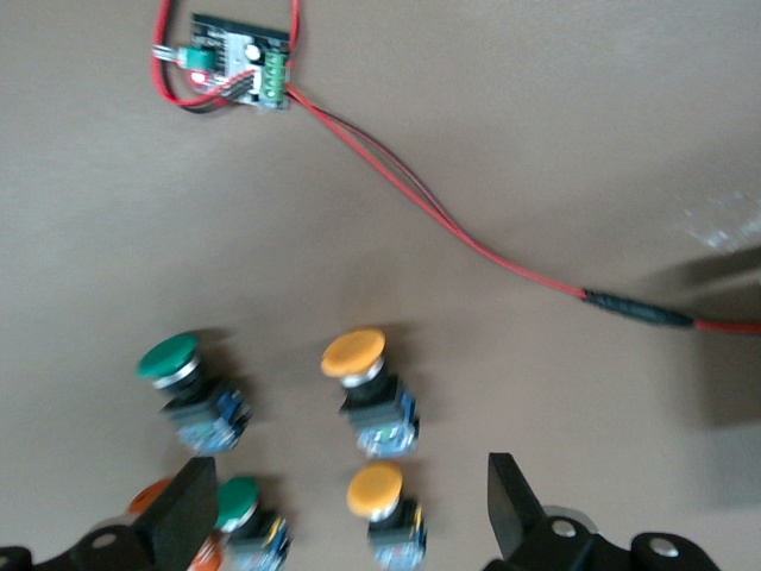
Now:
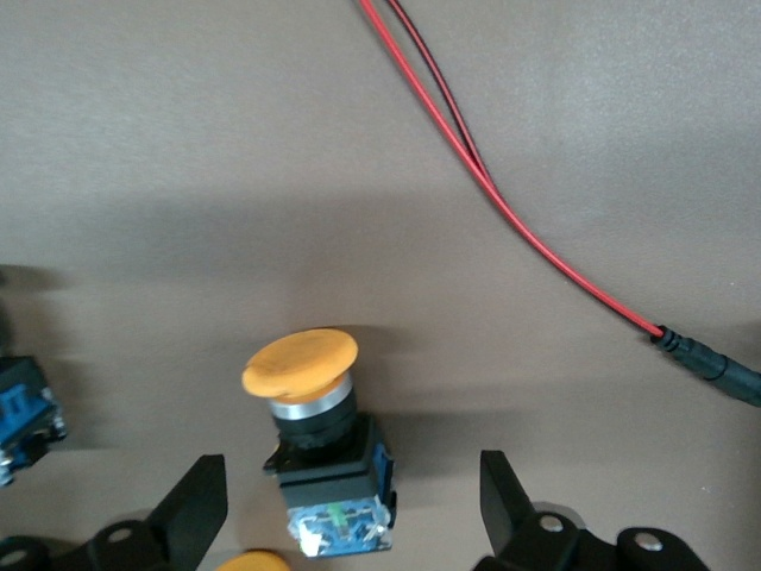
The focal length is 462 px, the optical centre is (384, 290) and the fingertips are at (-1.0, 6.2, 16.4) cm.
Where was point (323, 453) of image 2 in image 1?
[371, 400]
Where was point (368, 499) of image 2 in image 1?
[399, 424]
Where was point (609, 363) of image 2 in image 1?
[560, 317]
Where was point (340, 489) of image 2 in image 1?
[383, 420]
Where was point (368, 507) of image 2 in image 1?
[400, 428]
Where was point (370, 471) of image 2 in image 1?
[399, 409]
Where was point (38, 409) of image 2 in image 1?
[234, 406]
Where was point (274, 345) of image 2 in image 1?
[335, 344]
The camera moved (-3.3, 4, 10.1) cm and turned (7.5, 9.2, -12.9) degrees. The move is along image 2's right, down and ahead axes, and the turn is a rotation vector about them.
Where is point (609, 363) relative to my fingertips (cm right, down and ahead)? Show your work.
In image 1: (560, 317)
Lens distortion: small
Without the rotation = (560, 317) rotated by (-7.5, -9.2, 12.9) degrees = (466, 405)
Shift in x = 466 − 609 = -143 px
Pixels from centre = 466 − 384 = 82 px
Depth = (focal length × move right − pixels from centre × move ahead) ÷ shift = (462 × (-3.3) − 82 × 10.1) ÷ (-143) = (-1524.6 − 828.2) ÷ (-143) = -2352.8 ÷ (-143) = 16.5 cm
Right of the camera = (x − centre x) × depth ÷ focal length = (609 − 384) × 16.5 ÷ 462 = 8.0 cm
Down from the camera = (y − centre y) × depth ÷ focal length = (363 − 290) × 16.5 ÷ 462 = 2.6 cm
From the fingertips = (right, down, depth) − fingertips = (8.0, 2.6, 16.5) − (-1.0, 6.2, 16.4) = (9.0, -3.6, 0.1) cm
If I closed now, would that point be between the fingertips? no
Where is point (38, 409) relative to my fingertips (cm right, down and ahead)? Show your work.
In image 1: (234, 406)
Lens distortion: small
Without the rotation = (234, 406) rotated by (-7.5, -9.2, 12.9) degrees = (106, 434)
Shift in x = 106 − 38 = 68 px
Pixels from centre = 106 − 384 = -278 px
Depth = (focal length × move right − pixels from centre × move ahead) ÷ shift = (462 × (-3.3) − (-278) × 10.1) ÷ 68 = (-1524.6 − (-2807.8)) ÷ 68 = 1283.2 ÷ 68 = 18.9 cm
Right of the camera ≈ -14.3 cm
Down from the camera ≈ 5.0 cm
From the fingertips = (right, down, depth) − fingertips = (-14.3, 5.0, 18.9) − (-1.0, 6.2, 16.4) = (-13.3, -1.2, 2.5) cm
If I closed now, would that point be between the fingertips? no
